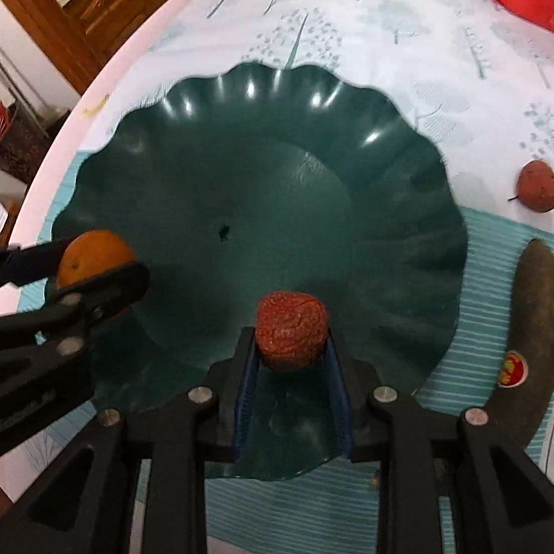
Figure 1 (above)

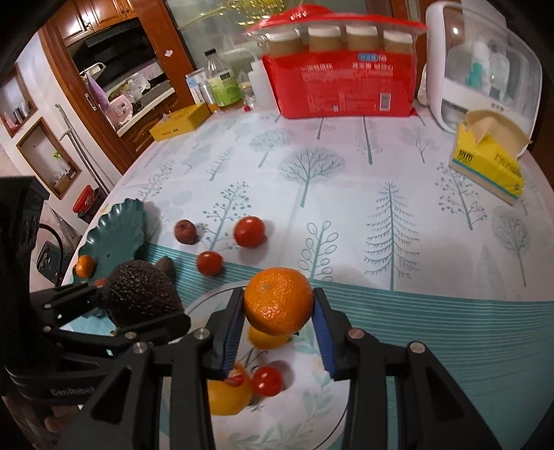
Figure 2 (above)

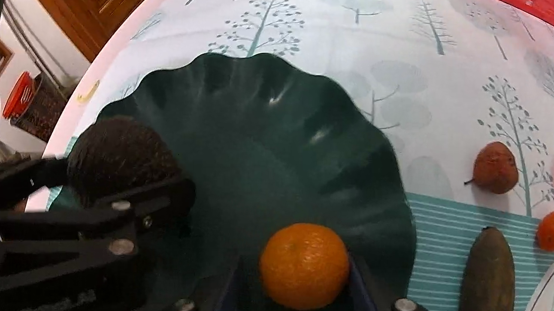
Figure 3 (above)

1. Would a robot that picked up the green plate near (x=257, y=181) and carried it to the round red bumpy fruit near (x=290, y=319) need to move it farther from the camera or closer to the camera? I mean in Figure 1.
closer
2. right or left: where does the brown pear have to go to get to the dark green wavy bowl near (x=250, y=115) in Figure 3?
left
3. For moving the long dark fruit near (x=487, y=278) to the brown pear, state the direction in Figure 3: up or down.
up
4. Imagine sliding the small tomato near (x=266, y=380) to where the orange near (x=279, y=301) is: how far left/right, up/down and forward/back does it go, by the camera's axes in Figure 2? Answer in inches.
right 0.4 inches; up 3.2 inches; back 1.7 inches
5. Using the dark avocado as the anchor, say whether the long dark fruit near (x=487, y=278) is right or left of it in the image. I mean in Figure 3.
right
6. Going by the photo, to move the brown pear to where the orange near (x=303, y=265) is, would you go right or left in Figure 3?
left
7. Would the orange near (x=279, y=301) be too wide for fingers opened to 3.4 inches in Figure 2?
no
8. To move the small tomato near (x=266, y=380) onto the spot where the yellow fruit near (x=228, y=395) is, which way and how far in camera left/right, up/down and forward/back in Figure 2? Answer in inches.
left 1.1 inches; down 0.1 inches; back 0.7 inches
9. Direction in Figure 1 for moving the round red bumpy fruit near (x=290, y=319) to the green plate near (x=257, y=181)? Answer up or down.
up
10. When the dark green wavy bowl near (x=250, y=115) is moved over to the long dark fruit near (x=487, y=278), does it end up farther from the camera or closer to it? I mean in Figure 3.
closer
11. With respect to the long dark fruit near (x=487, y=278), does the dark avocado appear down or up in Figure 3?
up
